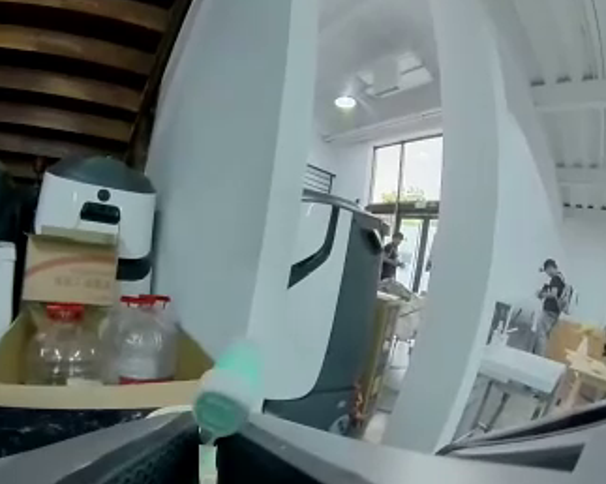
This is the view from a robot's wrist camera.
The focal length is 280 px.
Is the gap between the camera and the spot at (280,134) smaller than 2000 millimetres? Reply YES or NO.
YES.
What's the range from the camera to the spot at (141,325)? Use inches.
31.7 inches.
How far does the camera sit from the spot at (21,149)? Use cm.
143.0 centimetres.
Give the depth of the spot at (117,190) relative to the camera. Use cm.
102.1 centimetres.
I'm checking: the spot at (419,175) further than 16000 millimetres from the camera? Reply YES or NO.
NO.
